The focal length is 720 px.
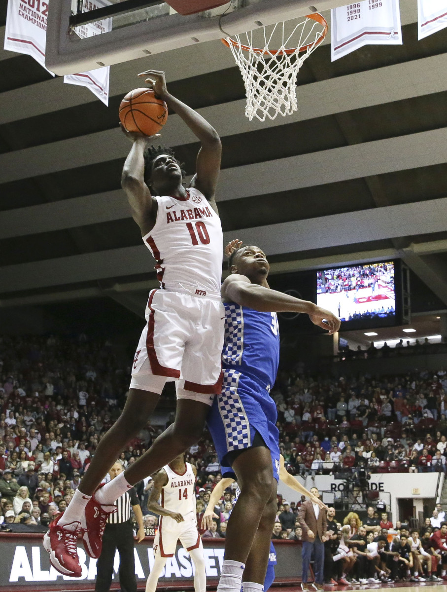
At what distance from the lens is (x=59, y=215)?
25.9 m

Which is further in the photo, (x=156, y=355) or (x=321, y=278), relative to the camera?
(x=321, y=278)

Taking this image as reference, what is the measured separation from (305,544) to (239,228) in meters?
14.5

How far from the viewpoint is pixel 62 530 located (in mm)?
3898

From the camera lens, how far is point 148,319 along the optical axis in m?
4.00

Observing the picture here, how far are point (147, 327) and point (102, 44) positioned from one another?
85.8 inches

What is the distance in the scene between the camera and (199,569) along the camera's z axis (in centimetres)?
821

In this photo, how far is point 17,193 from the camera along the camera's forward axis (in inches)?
1018

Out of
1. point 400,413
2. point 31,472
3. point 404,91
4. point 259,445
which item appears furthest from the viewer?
point 400,413

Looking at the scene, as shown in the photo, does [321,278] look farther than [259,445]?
Yes

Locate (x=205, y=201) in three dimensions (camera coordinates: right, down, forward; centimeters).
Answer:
(-11, -59, 448)

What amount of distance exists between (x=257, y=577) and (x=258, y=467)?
2.10 ft

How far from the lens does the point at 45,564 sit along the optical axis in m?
9.27

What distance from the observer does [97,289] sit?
29.2 metres

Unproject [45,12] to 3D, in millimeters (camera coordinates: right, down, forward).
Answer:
(-3118, -4970, 12547)

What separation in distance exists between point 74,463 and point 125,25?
46.5 ft

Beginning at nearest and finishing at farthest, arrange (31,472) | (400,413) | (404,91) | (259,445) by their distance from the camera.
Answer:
(259,445) → (31,472) → (404,91) → (400,413)

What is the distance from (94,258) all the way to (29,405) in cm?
688

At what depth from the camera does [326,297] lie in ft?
77.5

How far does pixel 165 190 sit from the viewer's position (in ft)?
14.6

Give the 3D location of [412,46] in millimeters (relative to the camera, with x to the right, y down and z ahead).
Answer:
(4889, -6453, 18547)

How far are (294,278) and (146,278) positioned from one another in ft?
19.7

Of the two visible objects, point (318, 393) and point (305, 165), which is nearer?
point (305, 165)
